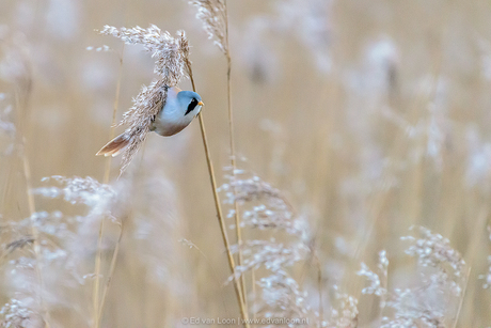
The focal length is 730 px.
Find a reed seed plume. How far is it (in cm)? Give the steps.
Location: (154, 92)
Edges: (122, 172), (164, 31)
Size in the image = √((164 - 122)² + (172 - 31)²) = 147 px
Real size ≈ 17.6 cm
Depth = focal length · real size / size in the image = 730 · 17.6 / 147 = 87.4 cm
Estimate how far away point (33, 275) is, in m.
1.06
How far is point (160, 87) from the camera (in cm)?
87.4
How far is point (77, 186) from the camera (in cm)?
94.8
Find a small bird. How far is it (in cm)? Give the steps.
Location: (163, 119)
Edges: (97, 155), (200, 97)
Size in the image = √((200 - 97)² + (155 - 97)²) = 118 px
Real size ≈ 14.0 cm
Depth = focal length · real size / size in the image = 730 · 14.0 / 118 = 86.6 cm
